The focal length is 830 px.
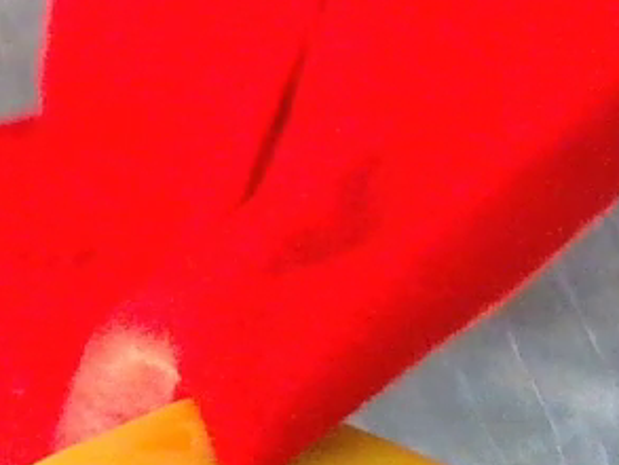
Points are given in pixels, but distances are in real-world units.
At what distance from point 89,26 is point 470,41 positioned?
0.449ft

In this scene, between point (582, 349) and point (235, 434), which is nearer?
point (235, 434)

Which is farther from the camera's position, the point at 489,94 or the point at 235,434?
the point at 489,94

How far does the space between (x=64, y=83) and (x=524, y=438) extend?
17.5 centimetres

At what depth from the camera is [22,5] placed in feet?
1.030

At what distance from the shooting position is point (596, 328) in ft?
0.602

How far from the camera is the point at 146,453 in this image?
0.258 feet

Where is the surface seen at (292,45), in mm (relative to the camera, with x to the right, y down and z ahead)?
(-4, -49, 211)

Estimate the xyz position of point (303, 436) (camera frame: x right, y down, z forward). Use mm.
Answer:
(-1, 19, 83)

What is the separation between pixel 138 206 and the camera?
0.790 ft

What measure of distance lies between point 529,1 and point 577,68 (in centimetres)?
1.7

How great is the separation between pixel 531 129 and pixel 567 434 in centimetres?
7.1

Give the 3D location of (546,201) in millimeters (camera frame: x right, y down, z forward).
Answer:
(48, -7, 172)

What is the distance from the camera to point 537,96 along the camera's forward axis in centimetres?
16.6

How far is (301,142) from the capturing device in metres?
0.206

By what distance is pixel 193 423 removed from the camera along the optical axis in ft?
0.280

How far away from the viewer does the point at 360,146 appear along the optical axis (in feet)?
0.630

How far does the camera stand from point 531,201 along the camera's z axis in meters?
0.172

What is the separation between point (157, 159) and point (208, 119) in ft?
0.073

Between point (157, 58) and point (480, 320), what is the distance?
0.390 ft
